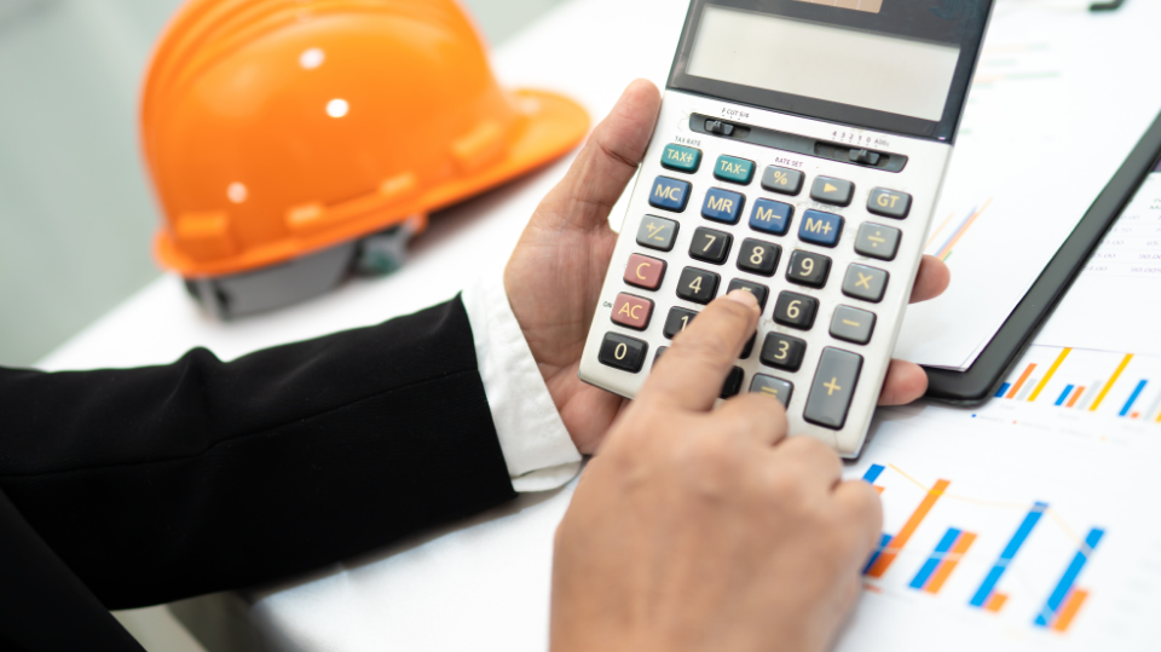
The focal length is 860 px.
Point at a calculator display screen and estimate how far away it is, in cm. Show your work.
Location: (824, 61)
Endpoints: (695, 41), (949, 82)
Span in the image = sqrt((949 - 695)**2 + (82 - 41)**2) = 257 px
True span ~ 10.2 cm
Depth = focal length * true span / span in the image = 860 * 10.2 / 257 = 34.1 cm
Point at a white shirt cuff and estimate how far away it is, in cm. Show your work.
Location: (518, 391)
Endpoints: (477, 277), (552, 488)
Span in the image = sqrt((552 - 477)**2 + (488 - 277)**2) = 224 px
True span ~ 9.3 cm
Depth = focal length * true span / span in the image = 860 * 9.3 / 224 = 35.7 cm
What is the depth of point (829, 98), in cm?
33.8
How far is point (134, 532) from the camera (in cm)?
34.3
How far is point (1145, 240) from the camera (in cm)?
34.9
